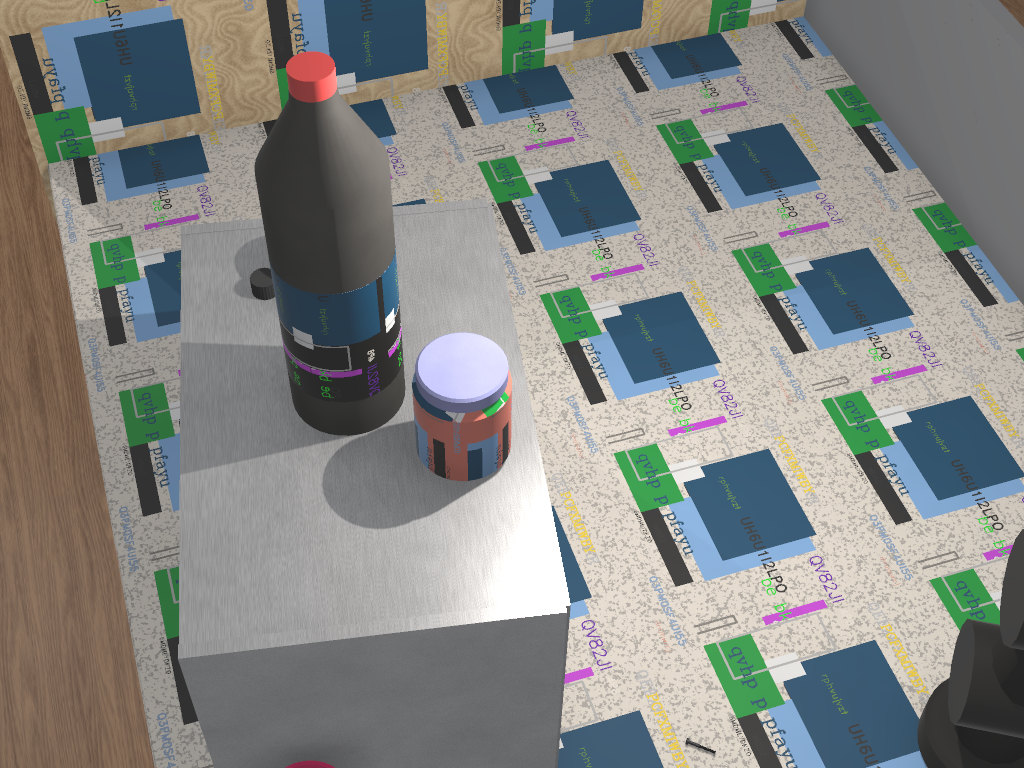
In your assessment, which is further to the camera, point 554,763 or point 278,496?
point 554,763

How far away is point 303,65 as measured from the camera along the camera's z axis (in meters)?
0.88

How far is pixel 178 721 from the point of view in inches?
47.94

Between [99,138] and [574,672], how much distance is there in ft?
2.84

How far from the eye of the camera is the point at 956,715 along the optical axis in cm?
111.9

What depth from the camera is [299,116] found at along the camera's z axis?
0.89 m

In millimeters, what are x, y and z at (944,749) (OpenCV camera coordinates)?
(353, 299, 1171)

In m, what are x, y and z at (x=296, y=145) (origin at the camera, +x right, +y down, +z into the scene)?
(-0.135, -0.149, 0.897)

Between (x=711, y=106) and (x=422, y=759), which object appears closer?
(x=422, y=759)

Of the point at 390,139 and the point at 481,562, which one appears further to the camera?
the point at 390,139

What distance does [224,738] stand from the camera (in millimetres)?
1058

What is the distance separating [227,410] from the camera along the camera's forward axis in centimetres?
110.3

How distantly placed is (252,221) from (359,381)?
0.26 m

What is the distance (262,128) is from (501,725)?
34.86 inches

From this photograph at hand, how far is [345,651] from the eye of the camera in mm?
988

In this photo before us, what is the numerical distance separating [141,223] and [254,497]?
65.9 cm

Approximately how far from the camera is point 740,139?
1.72 m
